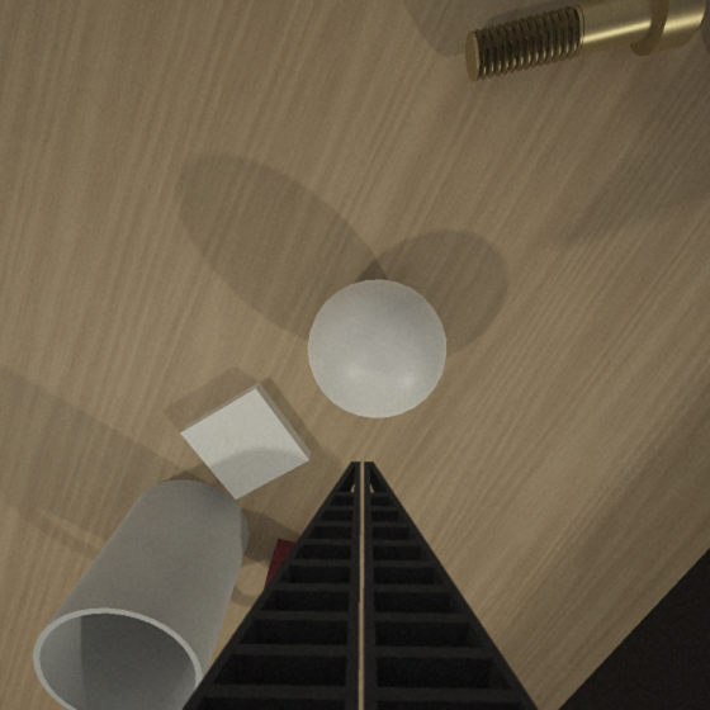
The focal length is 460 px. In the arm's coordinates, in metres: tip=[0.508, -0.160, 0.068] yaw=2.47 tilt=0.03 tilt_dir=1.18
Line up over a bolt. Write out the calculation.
Bolt: pixel (582, 33)
Going straight down, the gripper lands at: (361, 394)
Offset right in the picture ≈ 0.092 m
Offset up in the picture ≈ 0.147 m
Picture right, in the arm's axes = (cos(yaw), sin(yaw)) = (cos(2.47), sin(2.47)) = (-0.783, 0.622)
Picture up, in the arm's axes = (-sin(yaw), cos(yaw)) = (-0.622, -0.783)
Move = offset right × picture right + offset up × picture up = 0.092 × (-0.783, 0.622) + 0.147 × (-0.622, -0.783) = (-0.163, -0.058) m
New position = tip + move = (0.508, -0.160) + (-0.163, -0.058) = (0.345, -0.218) m
Distance to move = √((-0.163)² + (-0.058)²) = 0.173 m
Lined up before moving (within 0.02 m)? 0.173 ≥ 0.02, so no
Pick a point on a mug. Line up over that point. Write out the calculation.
Mug: pixel (156, 583)
Going straight down, the gripper lands at: (361, 394)
Offset right in the picture ≈ -0.098 m
Offset up in the picture ≈ -0.093 m
Picture right, in the arm's axes = (cos(yaw), sin(yaw)) = (cos(2.47), sin(2.47)) = (-0.783, 0.622)
Picture up, in the arm's axes = (-sin(yaw), cos(yaw)) = (-0.622, -0.783)
Move = offset right × picture right + offset up × picture up = -0.098 × (-0.783, 0.622) + (-0.093) × (-0.622, -0.783) = (0.135, 0.012) m
New position = tip + move = (0.508, -0.160) + (0.135, 0.012) = (0.643, -0.148) m
Distance to move = √(0.135² + 0.012²) = 0.136 m
Lined up before moving (within 0.02 m)? 0.136 ≥ 0.02, so no
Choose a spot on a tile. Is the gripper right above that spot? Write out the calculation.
Tile: pixel (246, 441)
Going straight down, the gripper lands at: (361, 394)
Offset right in the picture ≈ -0.068 m
Offset up in the picture ≈ -0.056 m
Picture right, in the arm's axes = (cos(yaw), sin(yaw)) = (cos(2.47), sin(2.47)) = (-0.783, 0.622)
Picture up, in the arm's axes = (-sin(yaw), cos(yaw)) = (-0.622, -0.783)
Move = offset right × picture right + offset up × picture up = -0.068 × (-0.783, 0.622) + (-0.056) × (-0.622, -0.783) = (0.088, 0.002) m
New position = tip + move = (0.508, -0.160) + (0.088, 0.002) = (0.596, -0.158) m
Distance to move = √(0.088² + 0.002²) = 0.088 m
Lined up (within 0.02 m)? 0.088 ≥ 0.02, so no
